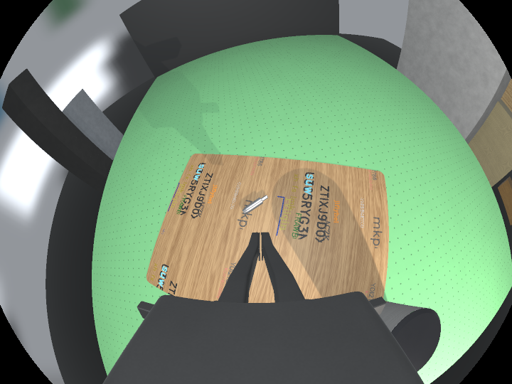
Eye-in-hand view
Please report the left/right offset of the plug from the gripper. [centimeters] Reply in plain English. My estimate is 0.9cm left.
If the gripper moves 14cm in the direction it points, is it still short of the plug, or not? True or false? False.
In the gripper's own frame, where vertically is the plug compared with the gripper's line of pointing, in centimeters? Reply in plain English. Target offset 0.9cm up.
